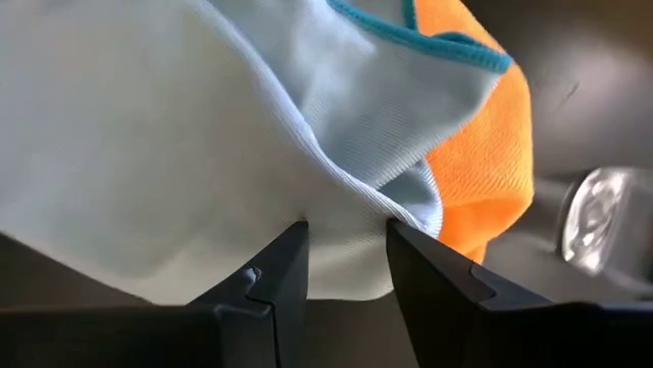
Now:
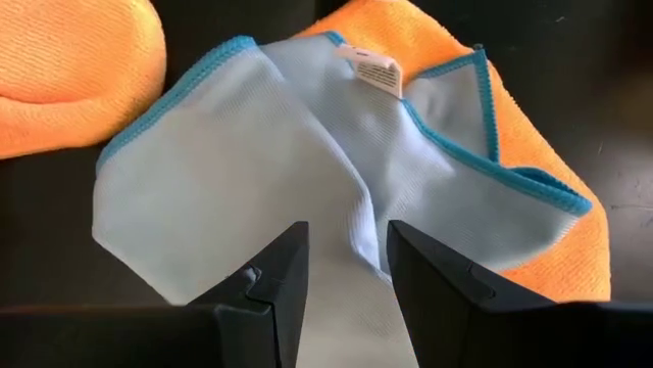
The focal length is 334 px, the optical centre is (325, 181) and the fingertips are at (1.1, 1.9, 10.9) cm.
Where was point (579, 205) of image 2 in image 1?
[501, 62]
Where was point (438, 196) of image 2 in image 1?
[360, 77]
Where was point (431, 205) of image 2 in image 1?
[354, 88]
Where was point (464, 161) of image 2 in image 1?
[382, 34]
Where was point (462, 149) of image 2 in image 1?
[379, 21]
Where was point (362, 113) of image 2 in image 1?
out of view
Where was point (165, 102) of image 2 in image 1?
out of view
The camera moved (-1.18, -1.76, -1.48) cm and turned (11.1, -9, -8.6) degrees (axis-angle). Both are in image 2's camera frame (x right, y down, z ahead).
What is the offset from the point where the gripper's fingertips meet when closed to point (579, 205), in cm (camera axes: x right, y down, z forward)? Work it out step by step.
Same point in image 1: (501, 62)
Lens distortion: small
Corrected for the turn = (501, 62) rotated by (-11.1, 9, 8.6) degrees = (577, 155)
Shift in y = 155 - 205 = -50 px
Pixels from centre = 155 - 181 = -26 px
Depth = (focal length * move down - pixels from centre * move ahead) / shift = (334 * (-1.76) - (-26) * (-1.48)) / (-50) = (-587.84 - 38.48) / (-50) = -626.32 / (-50) = 12.5 cm
Right of the camera = (x - centre x) * depth / focal length = (579 - 325) * 12.5 / 334 = 9.5 cm
Down from the camera = (y - centre y) * depth / focal length = (205 - 181) * 12.5 / 334 = 0.9 cm
From the fingertips = (right, down, depth) - fingertips = (9.5, 0.9, 12.5) - (1.1, 1.9, 10.9) = (8.4, -1.0, 1.6) cm
Would closing now pinch that exact spot? no
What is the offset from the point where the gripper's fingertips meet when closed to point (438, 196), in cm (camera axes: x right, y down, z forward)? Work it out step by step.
Same point in image 1: (360, 77)
Lens distortion: small
Corrected for the turn = (360, 77) rotated by (-11.1, 9, 8.6) degrees = (422, 153)
Shift in y = 153 - 196 = -43 px
Pixels from centre = 153 - 181 = -28 px
Depth = (focal length * move down - pixels from centre * move ahead) / shift = (334 * (-1.76) - (-28) * (-1.48)) / (-43) = (-587.84 - 41.44) / (-43) = -629.28 / (-43) = 14.6 cm
Right of the camera = (x - centre x) * depth / focal length = (438 - 325) * 14.6 / 334 = 4.9 cm
Down from the camera = (y - centre y) * depth / focal length = (196 - 181) * 14.6 / 334 = 0.7 cm
From the fingertips = (right, down, depth) - fingertips = (4.9, 0.7, 14.6) - (1.1, 1.9, 10.9) = (3.8, -1.2, 3.7) cm
Would closing now pinch that exact spot? no
